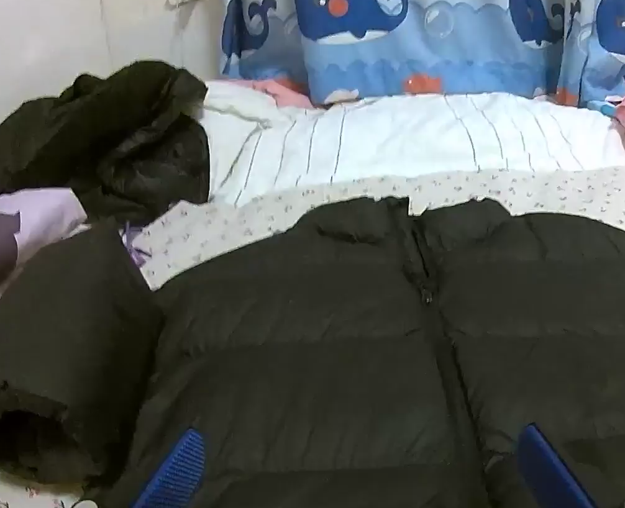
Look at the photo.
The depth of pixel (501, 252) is 34.4 cm.
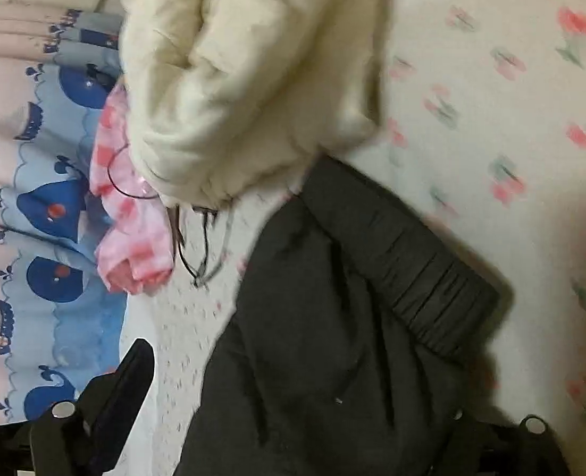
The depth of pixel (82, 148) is 79.9 cm.
